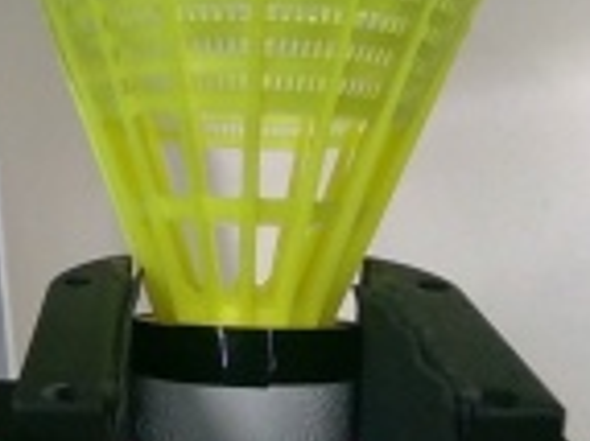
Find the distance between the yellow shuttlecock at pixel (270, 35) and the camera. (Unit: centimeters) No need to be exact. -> Approximately 9 cm
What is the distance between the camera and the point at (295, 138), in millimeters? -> Approximately 90 mm
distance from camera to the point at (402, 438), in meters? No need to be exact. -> Approximately 0.09 m
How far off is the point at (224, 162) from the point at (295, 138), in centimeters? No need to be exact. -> Approximately 1 cm
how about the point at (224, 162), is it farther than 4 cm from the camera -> Yep
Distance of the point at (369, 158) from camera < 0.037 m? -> Nope
